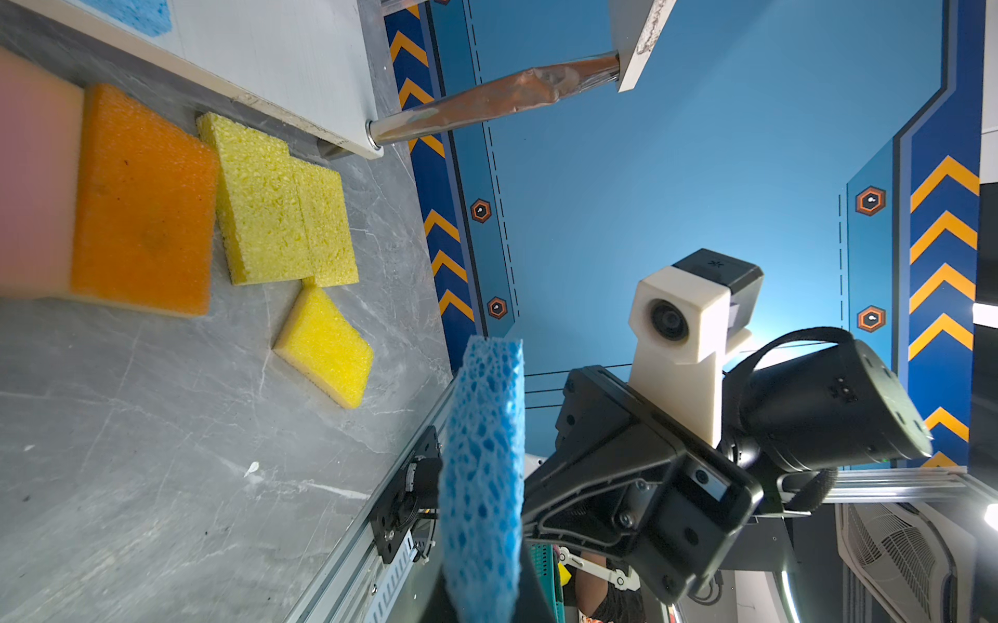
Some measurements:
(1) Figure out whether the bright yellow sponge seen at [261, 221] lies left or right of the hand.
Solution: left
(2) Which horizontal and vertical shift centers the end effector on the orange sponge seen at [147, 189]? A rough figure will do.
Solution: left 200 mm, up 52 mm
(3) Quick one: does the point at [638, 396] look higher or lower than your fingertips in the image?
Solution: higher
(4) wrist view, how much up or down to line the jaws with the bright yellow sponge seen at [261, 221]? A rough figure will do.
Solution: up 15 mm
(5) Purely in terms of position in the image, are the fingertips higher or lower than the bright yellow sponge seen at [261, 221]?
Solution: lower
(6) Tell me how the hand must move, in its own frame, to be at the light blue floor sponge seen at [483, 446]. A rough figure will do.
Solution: right 0 mm, up 26 mm, back 5 mm
